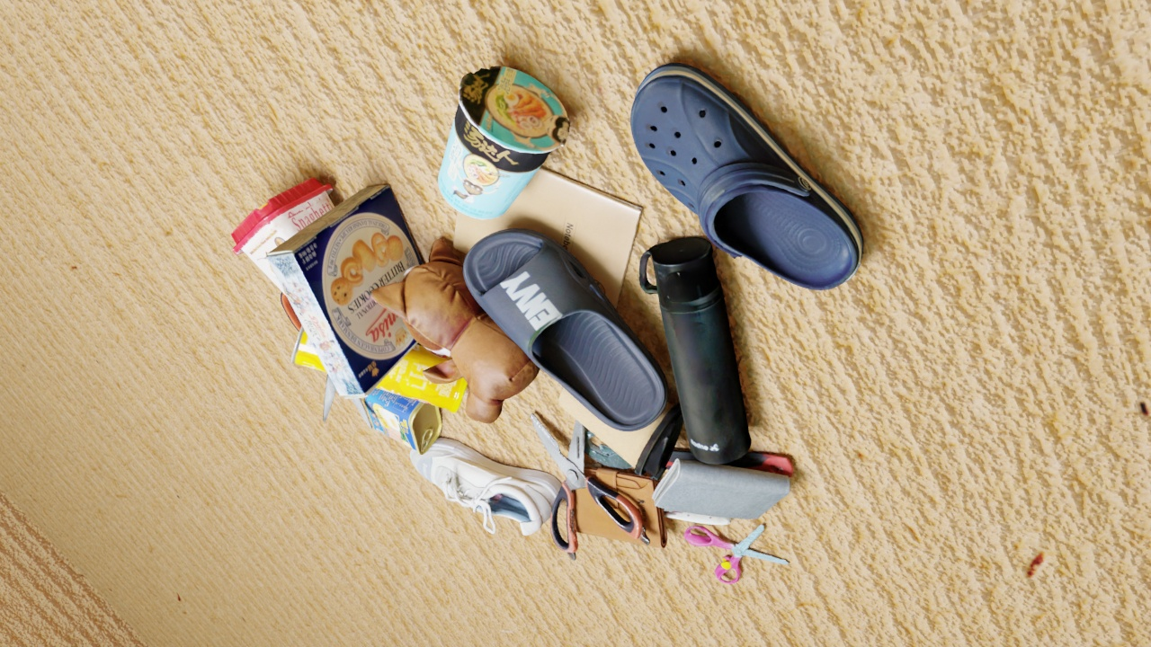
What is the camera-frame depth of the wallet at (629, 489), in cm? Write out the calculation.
Edge pixels: (559, 512), (664, 513)
Actual size parallel to the image plane: about 13.6 cm
Size in pixels = sqrt((664 - 559)^2 + (513 - 512)^2) = 105 px
Focal length: about 830 px
Distance from the camera = focal length * actual size / size in pixels = 830 * 13.6 / 105 = 107.5 cm
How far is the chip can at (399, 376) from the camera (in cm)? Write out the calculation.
Edge pixels: (298, 337), (466, 389)
Actual size parallel to the image plane: about 22.1 cm
Size in pixels = sqrt((466 - 298)^2 + (389 - 337)^2) = 176 px
Distance from the camera = focal length * actual size / size in pixels = 830 * 22.1 / 176 = 104.2 cm
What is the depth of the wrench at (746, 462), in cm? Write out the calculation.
Edge pixels: (586, 448), (794, 471)
Actual size parallel to the image plane: about 25.1 cm
Size in pixels = sqrt((794 - 586)^2 + (471 - 448)^2) = 209 px
Distance from the camera = focal length * actual size / size in pixels = 830 * 25.1 / 209 = 99.7 cm
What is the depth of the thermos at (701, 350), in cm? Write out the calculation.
Edge pixels: (670, 240), (725, 464)
Actual size parallel to the image plane: about 24.1 cm
Size in pixels = sqrt((725 - 670)^2 + (464 - 240)^2) = 231 px
Distance from the camera = focal length * actual size / size in pixels = 830 * 24.1 / 231 = 86.6 cm
